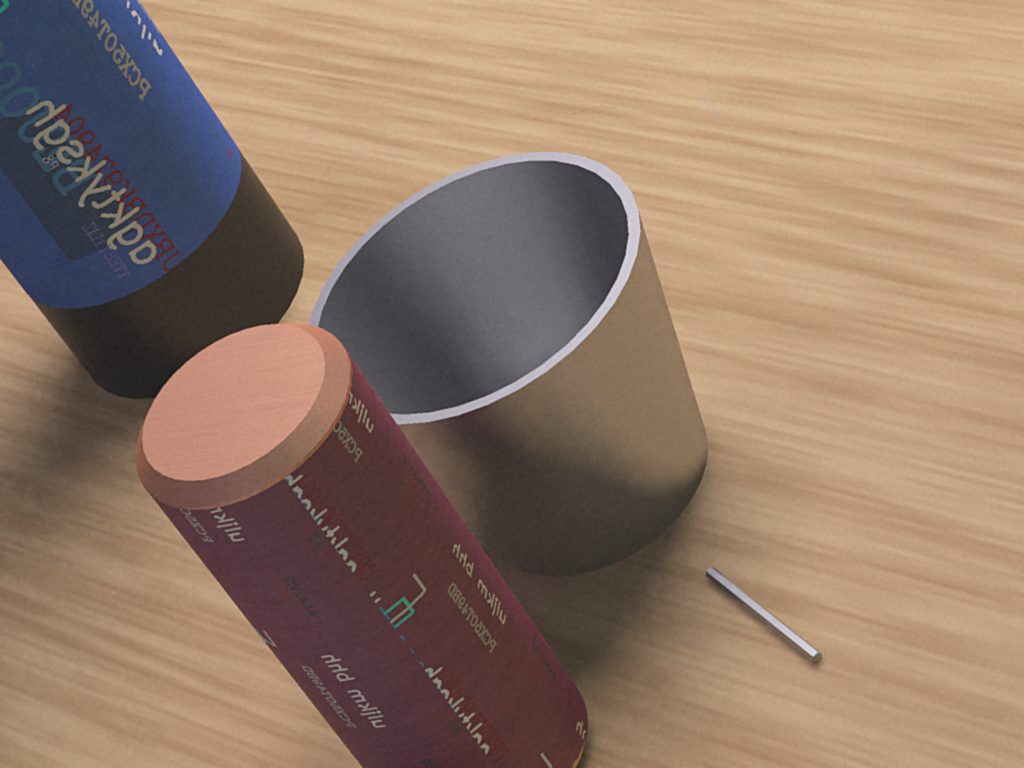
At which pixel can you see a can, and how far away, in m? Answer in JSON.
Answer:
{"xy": [353, 558], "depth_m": 0.670}

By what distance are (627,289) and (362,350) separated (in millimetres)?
85

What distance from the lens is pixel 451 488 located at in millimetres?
759

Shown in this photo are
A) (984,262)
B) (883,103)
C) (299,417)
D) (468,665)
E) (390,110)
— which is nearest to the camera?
(299,417)

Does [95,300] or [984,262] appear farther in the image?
[95,300]

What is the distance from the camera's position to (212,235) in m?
0.889

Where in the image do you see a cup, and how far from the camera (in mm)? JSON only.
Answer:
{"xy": [497, 317], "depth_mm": 811}

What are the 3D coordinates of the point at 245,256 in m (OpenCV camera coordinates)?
(-0.078, -0.037, 0.900)

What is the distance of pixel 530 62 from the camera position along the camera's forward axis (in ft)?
3.113

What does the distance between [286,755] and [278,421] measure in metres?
0.155

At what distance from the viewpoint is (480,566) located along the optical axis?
0.705 meters

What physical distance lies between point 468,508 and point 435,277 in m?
0.069

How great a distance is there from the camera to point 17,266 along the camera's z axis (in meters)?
0.889

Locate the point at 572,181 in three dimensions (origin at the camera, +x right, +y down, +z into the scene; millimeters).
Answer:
(15, -51, 779)

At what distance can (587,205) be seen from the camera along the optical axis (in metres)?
0.781

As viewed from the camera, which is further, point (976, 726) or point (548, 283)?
point (548, 283)

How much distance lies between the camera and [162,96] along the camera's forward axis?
86.9cm

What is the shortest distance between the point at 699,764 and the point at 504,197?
16.0 cm

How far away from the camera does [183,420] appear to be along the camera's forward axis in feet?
2.206
